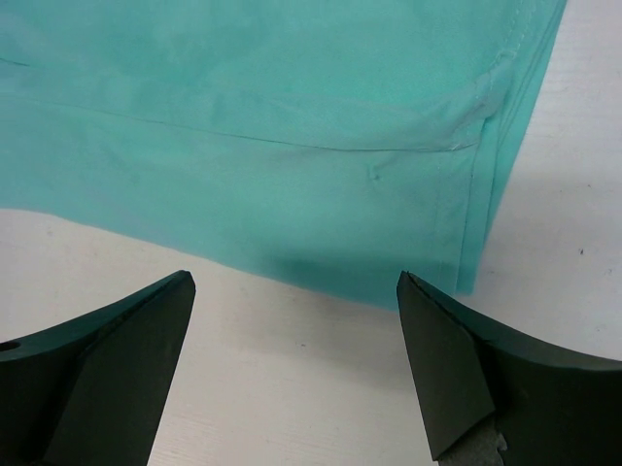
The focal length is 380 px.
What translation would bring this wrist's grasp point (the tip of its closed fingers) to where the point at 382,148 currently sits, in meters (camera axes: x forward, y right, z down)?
(0.051, 0.044, -0.065)

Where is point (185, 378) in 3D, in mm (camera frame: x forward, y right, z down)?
(276, -92, 102)

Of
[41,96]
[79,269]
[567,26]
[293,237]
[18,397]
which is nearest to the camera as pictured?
[18,397]

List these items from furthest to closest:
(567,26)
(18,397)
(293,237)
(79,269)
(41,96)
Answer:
(79,269)
(41,96)
(293,237)
(567,26)
(18,397)

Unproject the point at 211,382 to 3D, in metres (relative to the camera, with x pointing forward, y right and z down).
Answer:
(0.270, -0.071, 0.103)

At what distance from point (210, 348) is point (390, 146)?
0.586 ft

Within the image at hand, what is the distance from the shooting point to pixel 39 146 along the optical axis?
0.848ft

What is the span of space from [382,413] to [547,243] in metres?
0.140

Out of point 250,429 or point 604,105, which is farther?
point 250,429

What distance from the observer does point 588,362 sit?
6.7cm

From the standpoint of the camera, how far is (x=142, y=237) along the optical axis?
255 mm

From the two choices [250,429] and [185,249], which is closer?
[185,249]

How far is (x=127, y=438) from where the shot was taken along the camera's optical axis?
9.7 cm

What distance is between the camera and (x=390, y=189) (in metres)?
0.205

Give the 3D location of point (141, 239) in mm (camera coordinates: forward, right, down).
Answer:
(256, -115, 0)

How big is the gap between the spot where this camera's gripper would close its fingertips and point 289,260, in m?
0.082

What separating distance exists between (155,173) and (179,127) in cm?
3.4

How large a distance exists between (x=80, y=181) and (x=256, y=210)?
129 millimetres

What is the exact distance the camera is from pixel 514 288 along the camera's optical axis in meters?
0.200

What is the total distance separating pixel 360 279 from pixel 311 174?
0.218 ft

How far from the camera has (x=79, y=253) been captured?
273mm

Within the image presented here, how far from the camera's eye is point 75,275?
0.917 ft

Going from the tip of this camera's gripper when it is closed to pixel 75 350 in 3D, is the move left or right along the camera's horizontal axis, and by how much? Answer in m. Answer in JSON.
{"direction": "left", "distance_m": 0.041}

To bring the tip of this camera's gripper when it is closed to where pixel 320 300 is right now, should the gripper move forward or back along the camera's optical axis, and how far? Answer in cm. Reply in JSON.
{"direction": "forward", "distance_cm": 8.3}

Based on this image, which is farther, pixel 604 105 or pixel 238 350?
pixel 238 350

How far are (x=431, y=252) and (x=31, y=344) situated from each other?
0.588ft

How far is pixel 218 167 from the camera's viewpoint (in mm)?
228
